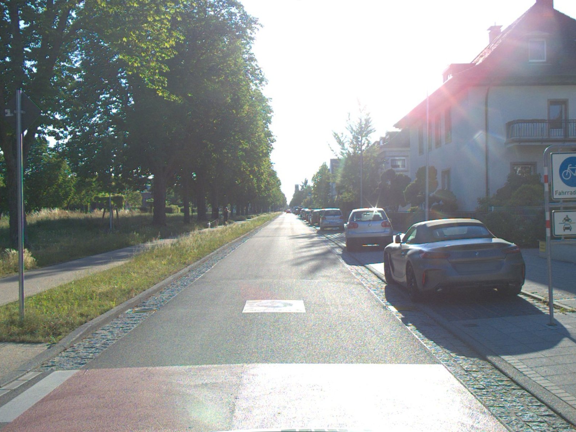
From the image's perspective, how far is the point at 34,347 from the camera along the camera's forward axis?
681 cm

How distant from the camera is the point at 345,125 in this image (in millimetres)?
56959

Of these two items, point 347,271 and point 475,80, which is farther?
point 475,80

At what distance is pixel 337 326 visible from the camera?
7.78 m

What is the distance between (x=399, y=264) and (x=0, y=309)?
23.1 feet

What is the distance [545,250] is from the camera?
1512 centimetres

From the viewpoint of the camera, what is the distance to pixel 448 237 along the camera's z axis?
32.4ft

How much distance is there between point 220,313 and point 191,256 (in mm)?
9006

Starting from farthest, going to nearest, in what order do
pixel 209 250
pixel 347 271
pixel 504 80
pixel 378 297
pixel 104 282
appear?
pixel 504 80
pixel 209 250
pixel 347 271
pixel 104 282
pixel 378 297

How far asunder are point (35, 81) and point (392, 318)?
1485 cm

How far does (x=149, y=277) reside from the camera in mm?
12891

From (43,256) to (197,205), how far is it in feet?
138

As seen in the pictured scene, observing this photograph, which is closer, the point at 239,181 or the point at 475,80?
the point at 475,80

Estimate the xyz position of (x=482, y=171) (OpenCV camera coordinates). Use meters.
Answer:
(10.38, -2.27, 30.77)

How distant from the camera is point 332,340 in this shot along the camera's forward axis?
274 inches

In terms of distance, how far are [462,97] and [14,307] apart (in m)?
27.7

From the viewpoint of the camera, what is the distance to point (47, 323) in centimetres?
778

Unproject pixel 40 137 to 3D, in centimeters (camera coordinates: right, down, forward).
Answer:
(-829, -250, 1956)

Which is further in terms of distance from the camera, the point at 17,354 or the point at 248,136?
the point at 248,136

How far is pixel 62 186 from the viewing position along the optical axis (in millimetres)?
78079

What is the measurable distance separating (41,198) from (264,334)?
7662 centimetres

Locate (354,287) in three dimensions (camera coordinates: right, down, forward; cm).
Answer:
(134, 138, 1180)

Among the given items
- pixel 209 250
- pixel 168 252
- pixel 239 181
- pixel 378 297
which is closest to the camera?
pixel 378 297
